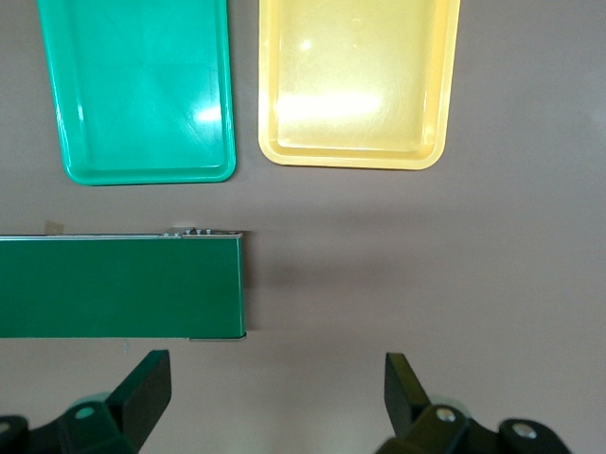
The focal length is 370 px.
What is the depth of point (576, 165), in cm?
54.9
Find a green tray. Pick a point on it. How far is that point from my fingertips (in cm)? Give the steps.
Where the fingertips would meet: pixel (281, 361), depth: about 16.4 cm
Green tray: pixel (137, 90), depth: about 53.2 cm
Forward = object depth - fingertip depth = 53.2 - 16.4 = 36.8 cm
Right of the fingertips: about -23.4 cm
Down from the fingertips: about -26.2 cm
Total distance = sqrt(forward^2 + right^2 + down^2) = sqrt(36.8^2 + (-23.4)^2 + (-26.2)^2) = 50.9 cm
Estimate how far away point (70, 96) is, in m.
0.526
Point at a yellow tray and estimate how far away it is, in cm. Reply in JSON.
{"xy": [356, 81], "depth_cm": 52.6}
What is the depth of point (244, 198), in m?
0.561
